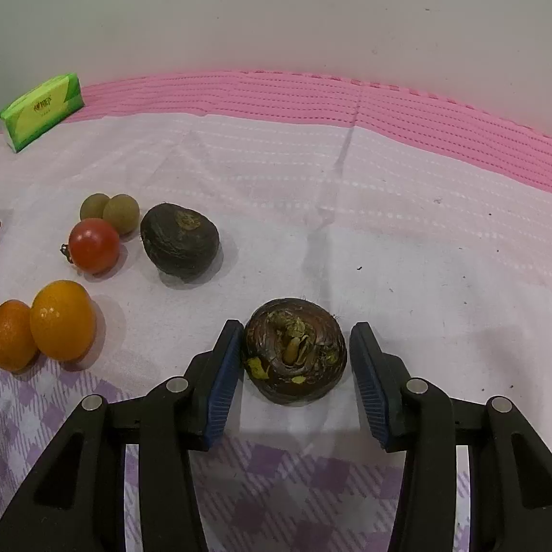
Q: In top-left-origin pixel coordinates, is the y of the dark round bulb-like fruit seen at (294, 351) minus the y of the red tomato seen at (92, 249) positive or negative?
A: Positive.
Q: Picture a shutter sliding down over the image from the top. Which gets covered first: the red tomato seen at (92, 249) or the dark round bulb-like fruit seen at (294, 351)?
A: The red tomato.
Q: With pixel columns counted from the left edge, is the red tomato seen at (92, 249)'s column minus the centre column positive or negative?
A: Negative.
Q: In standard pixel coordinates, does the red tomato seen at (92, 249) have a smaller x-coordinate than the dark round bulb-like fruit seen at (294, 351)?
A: Yes.
